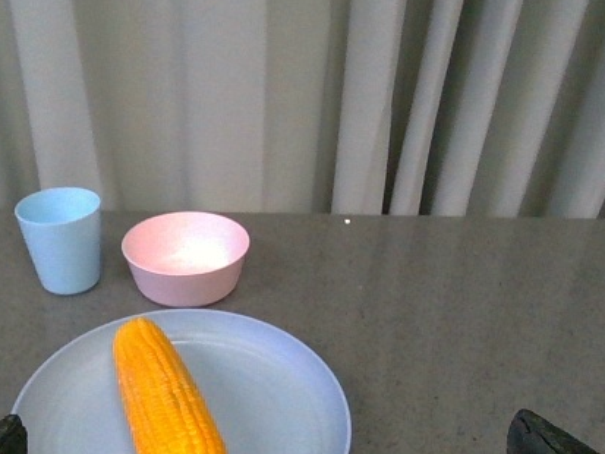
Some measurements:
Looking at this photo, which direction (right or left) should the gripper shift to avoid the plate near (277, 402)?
Left
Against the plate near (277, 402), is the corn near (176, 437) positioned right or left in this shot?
Left
